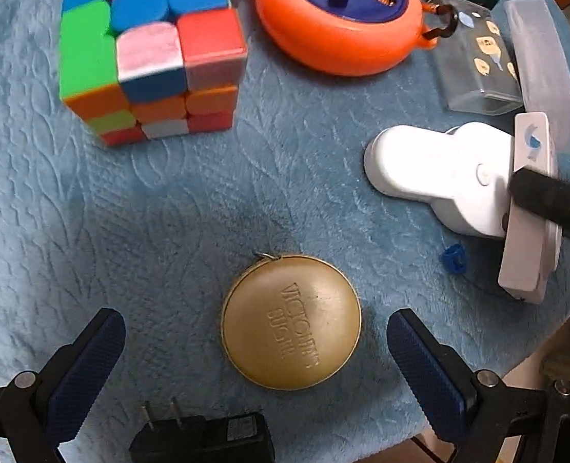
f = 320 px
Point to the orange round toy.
[337, 17]
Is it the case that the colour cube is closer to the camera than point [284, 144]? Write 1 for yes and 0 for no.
1
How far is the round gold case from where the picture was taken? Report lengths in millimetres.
115
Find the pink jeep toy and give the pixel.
pink jeep toy not visible
